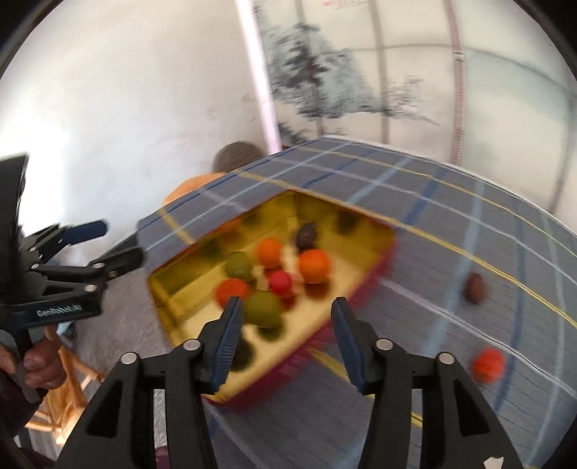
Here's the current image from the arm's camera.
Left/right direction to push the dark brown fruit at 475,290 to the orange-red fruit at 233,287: left.
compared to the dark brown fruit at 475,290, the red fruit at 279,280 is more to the left in this shot.
